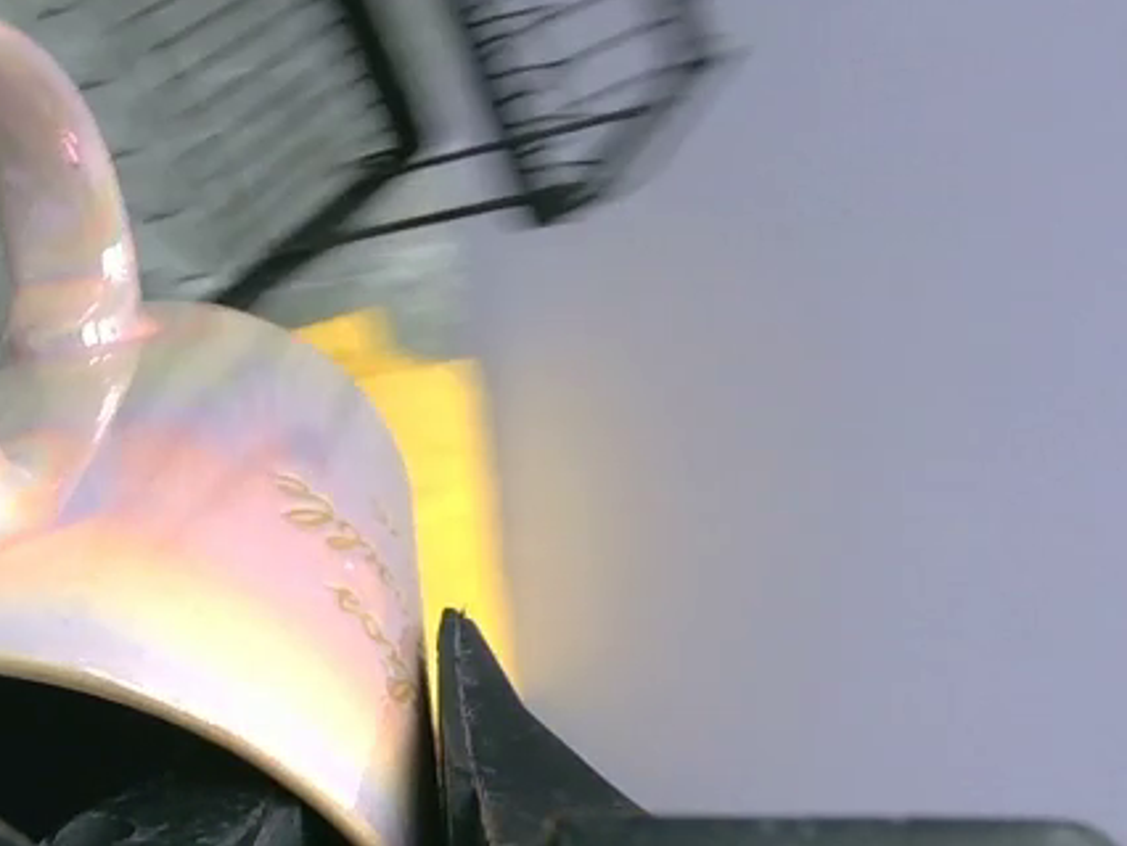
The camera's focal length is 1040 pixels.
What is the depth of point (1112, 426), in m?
0.55
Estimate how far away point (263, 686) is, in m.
0.09
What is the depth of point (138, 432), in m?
0.12
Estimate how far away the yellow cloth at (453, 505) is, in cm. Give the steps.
True span ≈ 26.4 cm
Edges: (370, 310), (512, 644)
Span in pixels = √((512 − 370)² + (644 − 310)²) = 363 px
Depth = focal length × true span ÷ span in pixels = 1040 × 26.4 ÷ 363 = 75.6 cm
